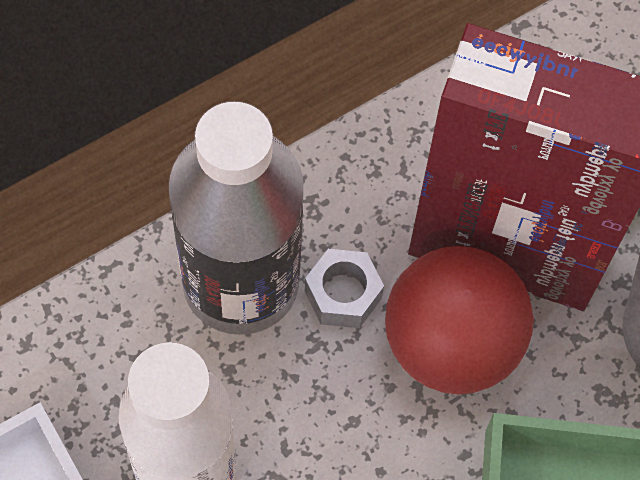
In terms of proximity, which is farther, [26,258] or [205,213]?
[26,258]

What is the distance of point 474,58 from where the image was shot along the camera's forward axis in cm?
60.5

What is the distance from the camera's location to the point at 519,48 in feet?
1.991

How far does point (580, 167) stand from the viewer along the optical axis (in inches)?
24.09

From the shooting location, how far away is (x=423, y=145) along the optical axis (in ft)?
2.524

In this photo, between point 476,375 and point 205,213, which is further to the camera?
point 476,375

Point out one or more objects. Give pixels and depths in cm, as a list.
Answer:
- bottle (176, 418): 56.6 cm

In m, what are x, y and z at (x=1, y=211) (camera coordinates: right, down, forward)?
(-0.289, -0.026, 1.403)

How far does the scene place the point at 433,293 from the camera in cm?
67.0

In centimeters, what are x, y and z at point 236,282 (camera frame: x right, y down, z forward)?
(-3.6, 1.8, 66.6)

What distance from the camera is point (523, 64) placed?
604 mm

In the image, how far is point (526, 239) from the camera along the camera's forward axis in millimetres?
687

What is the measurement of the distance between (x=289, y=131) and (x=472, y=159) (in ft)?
2.676

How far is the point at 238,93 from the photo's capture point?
57.41 inches

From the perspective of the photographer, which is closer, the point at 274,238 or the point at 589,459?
the point at 274,238

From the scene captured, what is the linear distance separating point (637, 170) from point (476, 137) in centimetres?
6.5

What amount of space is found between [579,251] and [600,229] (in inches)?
1.09

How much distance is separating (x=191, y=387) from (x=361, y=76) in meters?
0.927
